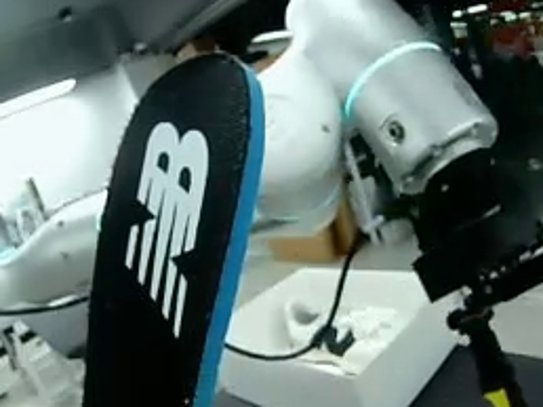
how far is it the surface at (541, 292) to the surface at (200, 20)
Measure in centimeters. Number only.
416.6

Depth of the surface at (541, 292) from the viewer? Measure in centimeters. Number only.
218.9

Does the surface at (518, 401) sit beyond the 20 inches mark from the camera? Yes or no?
no

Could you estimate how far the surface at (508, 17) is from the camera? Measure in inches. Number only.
123.3

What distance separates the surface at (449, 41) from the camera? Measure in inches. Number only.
144.1

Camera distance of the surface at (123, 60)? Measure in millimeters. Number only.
5084

